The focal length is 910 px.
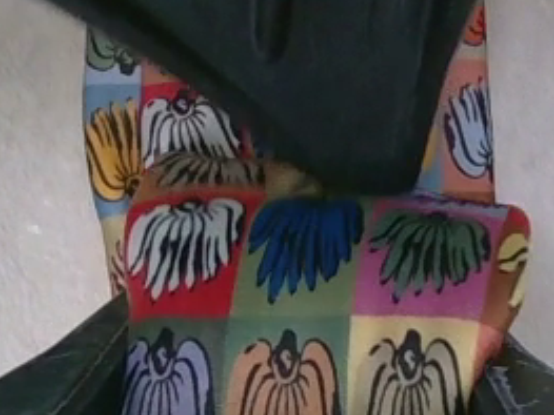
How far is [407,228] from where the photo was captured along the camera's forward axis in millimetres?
116

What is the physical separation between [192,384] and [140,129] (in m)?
0.060

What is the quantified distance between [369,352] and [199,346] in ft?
0.067

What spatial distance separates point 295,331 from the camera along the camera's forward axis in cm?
11.0

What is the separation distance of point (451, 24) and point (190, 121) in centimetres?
5.9

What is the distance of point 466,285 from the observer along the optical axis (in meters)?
0.111

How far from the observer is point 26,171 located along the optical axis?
17.0cm

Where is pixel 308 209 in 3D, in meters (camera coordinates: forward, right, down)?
(0.121, 0.004, 0.000)

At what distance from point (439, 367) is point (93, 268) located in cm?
8.3

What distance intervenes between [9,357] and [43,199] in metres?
0.029

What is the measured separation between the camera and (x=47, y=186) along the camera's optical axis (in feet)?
0.556

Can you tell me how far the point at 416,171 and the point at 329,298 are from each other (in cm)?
2.6

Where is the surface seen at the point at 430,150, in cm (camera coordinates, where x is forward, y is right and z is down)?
(14.2, 2.4, -0.9)

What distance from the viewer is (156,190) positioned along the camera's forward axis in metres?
0.132

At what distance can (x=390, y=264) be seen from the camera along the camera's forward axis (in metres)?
0.112

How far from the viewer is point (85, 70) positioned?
0.164 meters

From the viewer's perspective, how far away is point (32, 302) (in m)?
0.168

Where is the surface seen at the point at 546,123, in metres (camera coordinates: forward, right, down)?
(0.160, 0.049, -0.015)
